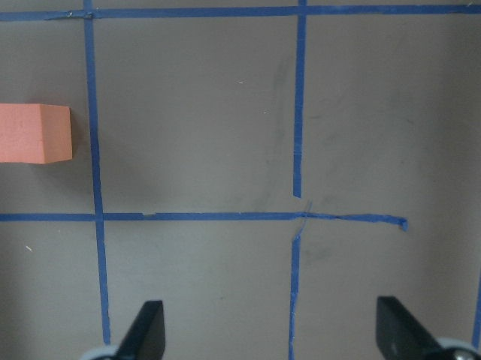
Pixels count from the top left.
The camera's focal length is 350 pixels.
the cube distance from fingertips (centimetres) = 31.7
